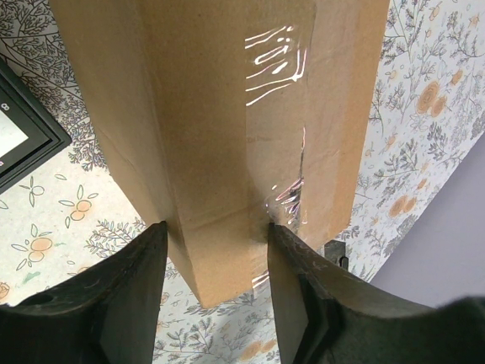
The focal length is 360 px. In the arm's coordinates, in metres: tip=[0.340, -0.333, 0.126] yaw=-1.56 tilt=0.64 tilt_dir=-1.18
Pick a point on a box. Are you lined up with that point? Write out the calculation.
Box: at (225, 64)
Going straight down, the gripper lands at: (220, 228)
Error right in the picture ≈ -0.005 m
Error up in the picture ≈ 0.072 m
Picture right, in the arm's axes = (cos(yaw), sin(yaw)) = (cos(-1.56), sin(-1.56)) = (0.011, -1.000)
Picture up, in the arm's axes = (-sin(yaw), cos(yaw)) = (1.000, 0.011)
Move = error right · picture right + error up · picture up = -0.005 · (0.011, -1.000) + 0.072 · (1.000, 0.011) = (0.072, 0.006) m
New position = tip + move = (0.340, -0.333) + (0.072, 0.006) = (0.412, -0.327) m
Distance to move = √(0.072² + 0.006²) = 0.072 m
Lined up (within 0.02 m)? 0.072 ≥ 0.02, so no
